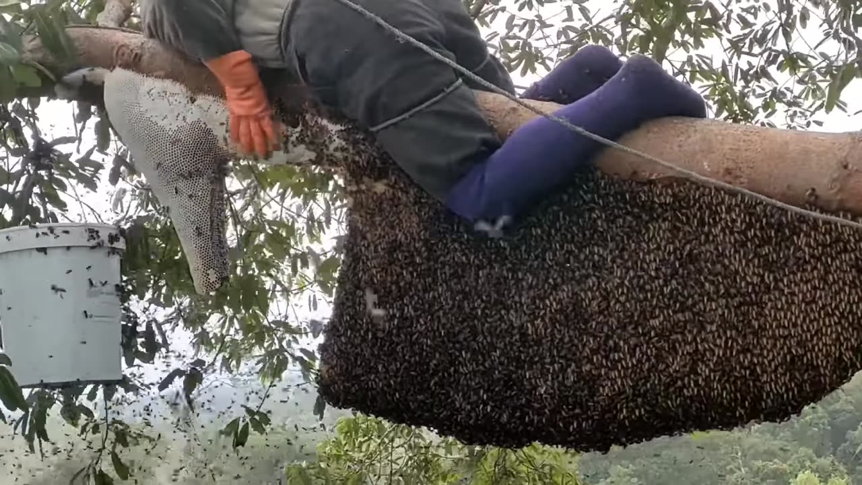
> longest dimension the purple fabric leg wrap near column 568, row 148
approx. 0.46m
